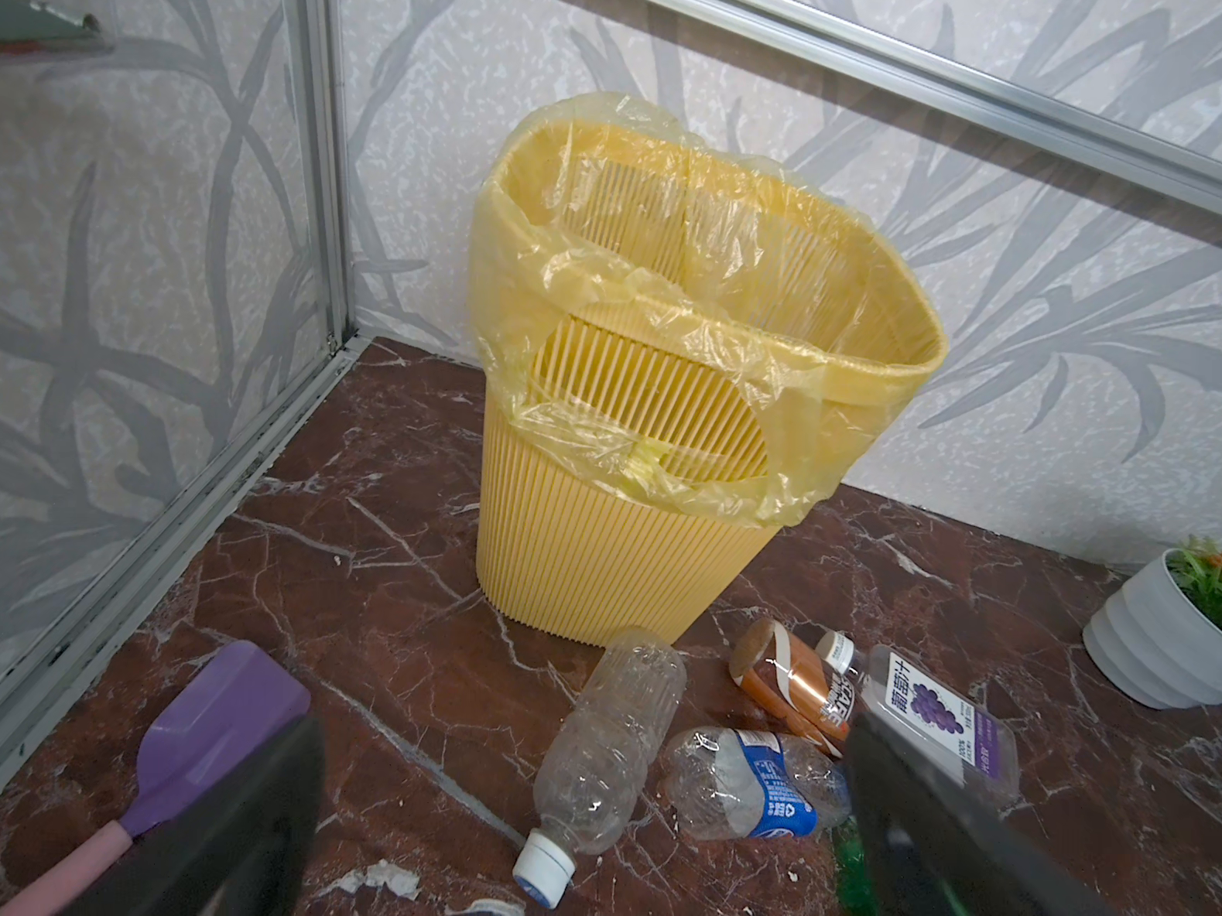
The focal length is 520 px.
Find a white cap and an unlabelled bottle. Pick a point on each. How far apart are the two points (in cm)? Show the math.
White cap: at (546, 866), depth ≈ 29.2 cm
Unlabelled bottle: at (593, 772), depth ≈ 31.7 cm
Offset across the image ≈ 4.4 cm
Depth offset = 31.7 − 29.2 = 2.5 cm
Straight-line distance = √(offset across the image² + depth offset²) = √(4.4² + 2.5²) = 5.1 cm
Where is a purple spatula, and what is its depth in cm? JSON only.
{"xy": [241, 698], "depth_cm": 32.9}
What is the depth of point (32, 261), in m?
0.314
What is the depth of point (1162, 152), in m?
0.410
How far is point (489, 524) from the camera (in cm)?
37.7
